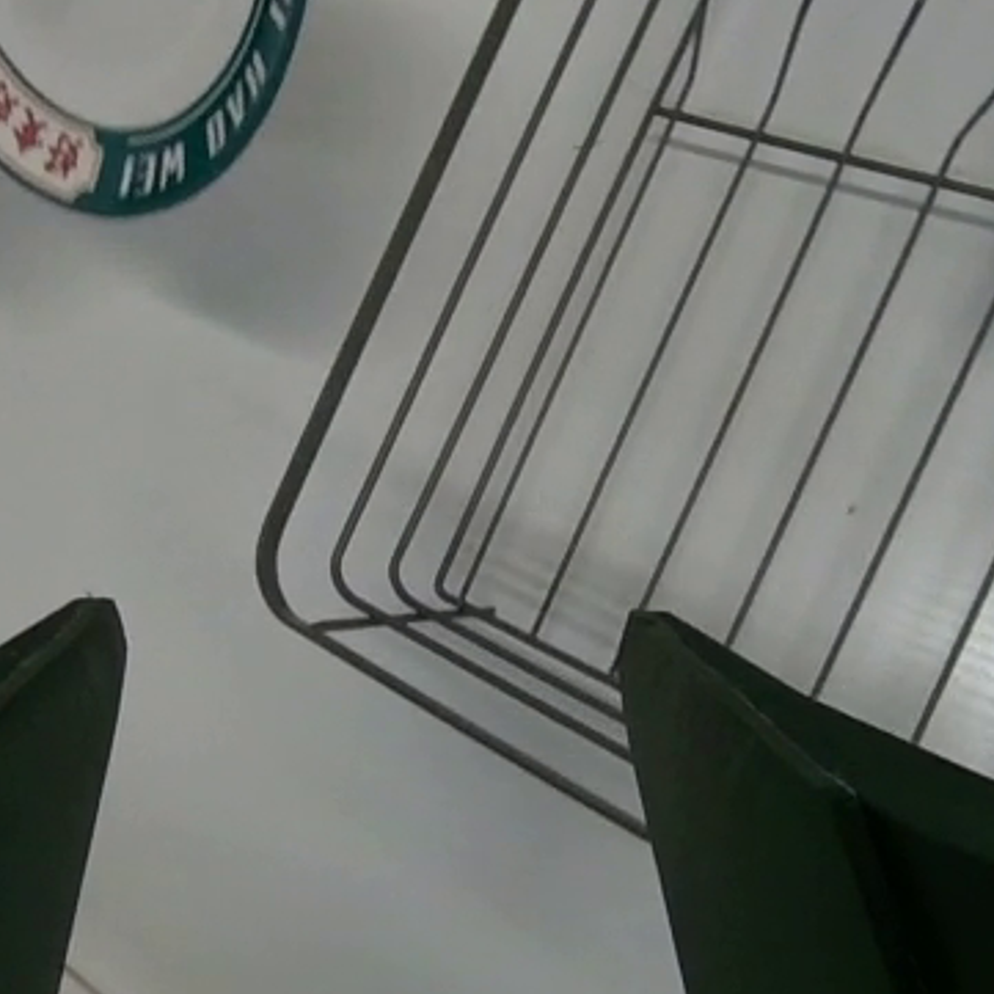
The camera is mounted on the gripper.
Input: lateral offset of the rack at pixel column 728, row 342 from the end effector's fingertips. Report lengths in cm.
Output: Right by 12.8 centimeters.
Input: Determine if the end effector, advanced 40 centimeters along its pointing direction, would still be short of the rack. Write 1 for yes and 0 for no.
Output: 0
